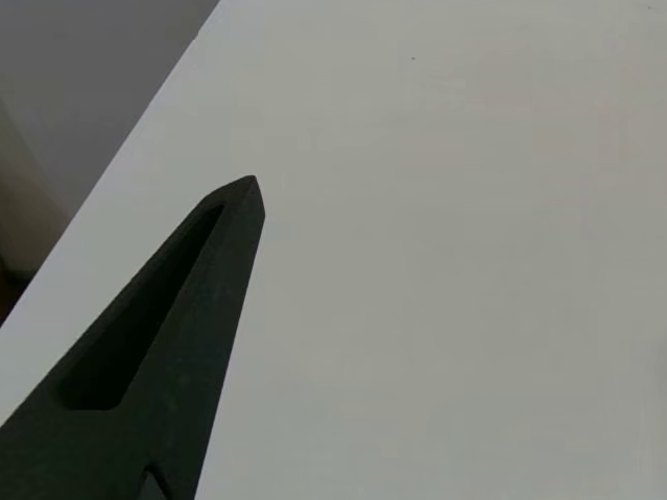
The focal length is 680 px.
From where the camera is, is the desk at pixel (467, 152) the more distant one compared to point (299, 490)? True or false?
true
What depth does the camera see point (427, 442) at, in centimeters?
29.3 cm
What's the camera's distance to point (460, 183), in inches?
15.9 in
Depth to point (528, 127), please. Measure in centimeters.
43.4 cm
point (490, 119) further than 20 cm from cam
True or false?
true
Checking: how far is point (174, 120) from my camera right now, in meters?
0.482 m
